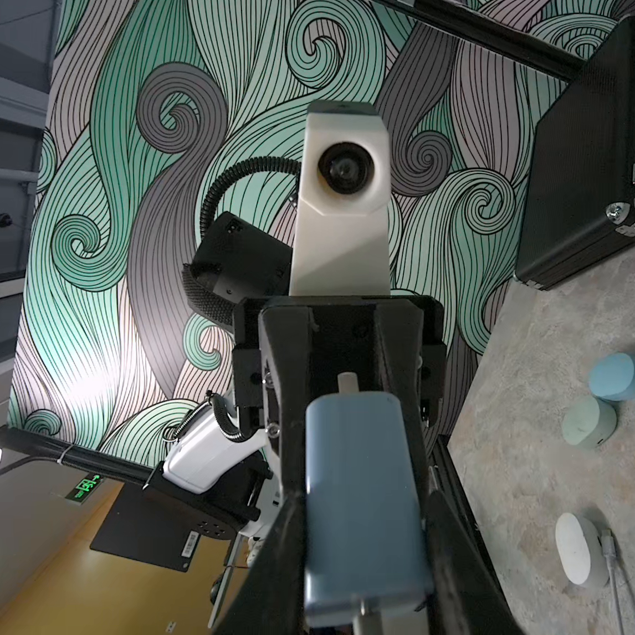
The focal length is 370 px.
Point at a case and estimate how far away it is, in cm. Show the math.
Pixel: (362, 506)
Edges: (306, 513), (419, 501)
Span in pixels = √((419 - 306)² + (513 - 501)²) = 114 px
True span ≈ 2.5 cm
Distance from the camera = focal length × true span / span in pixels = 370 × 2.5 / 114 = 8.1 cm
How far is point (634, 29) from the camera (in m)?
0.473
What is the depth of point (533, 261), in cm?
52.5
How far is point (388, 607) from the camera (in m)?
0.075
